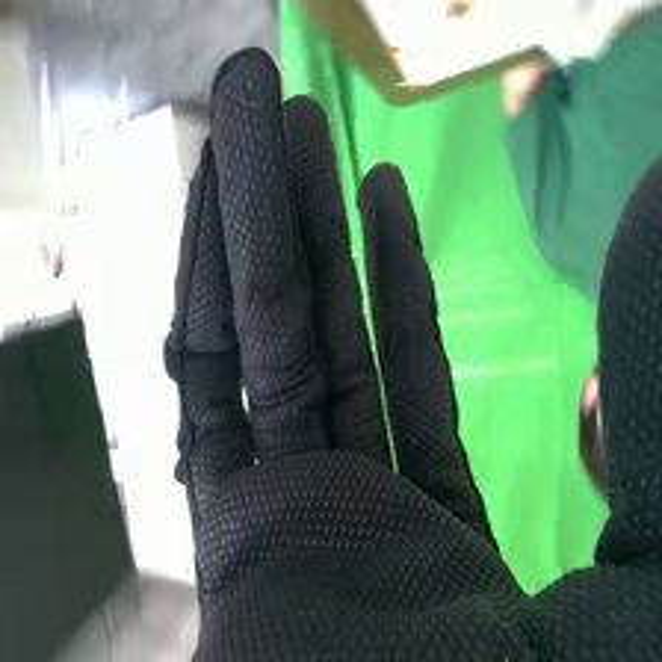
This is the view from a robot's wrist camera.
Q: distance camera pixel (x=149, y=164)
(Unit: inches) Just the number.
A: 73.5
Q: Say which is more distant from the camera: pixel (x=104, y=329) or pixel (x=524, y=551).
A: pixel (x=104, y=329)
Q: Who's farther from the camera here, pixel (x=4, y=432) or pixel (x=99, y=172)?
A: pixel (x=99, y=172)
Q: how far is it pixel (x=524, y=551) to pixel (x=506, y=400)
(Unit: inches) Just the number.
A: 12.8
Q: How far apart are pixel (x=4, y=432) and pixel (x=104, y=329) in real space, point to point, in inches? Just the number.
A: 70.8
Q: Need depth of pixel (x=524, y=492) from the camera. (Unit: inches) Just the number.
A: 46.2
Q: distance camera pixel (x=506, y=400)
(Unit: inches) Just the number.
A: 45.5
